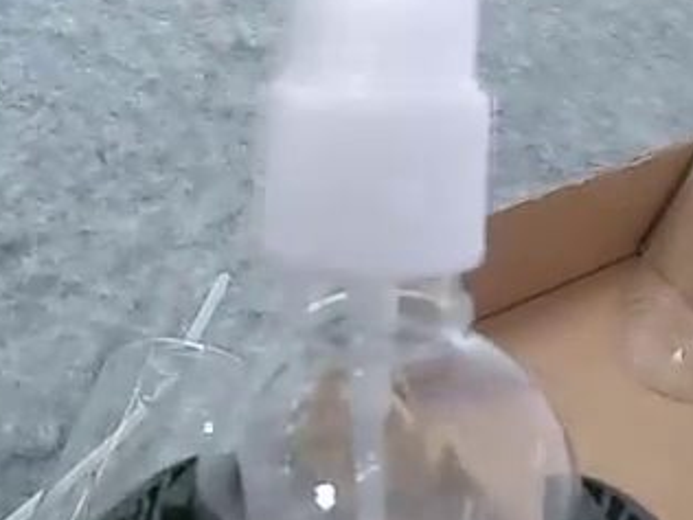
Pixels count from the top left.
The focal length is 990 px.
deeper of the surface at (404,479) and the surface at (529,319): surface at (529,319)
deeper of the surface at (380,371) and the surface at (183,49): surface at (183,49)
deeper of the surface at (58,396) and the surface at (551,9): surface at (551,9)
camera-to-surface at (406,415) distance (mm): 104
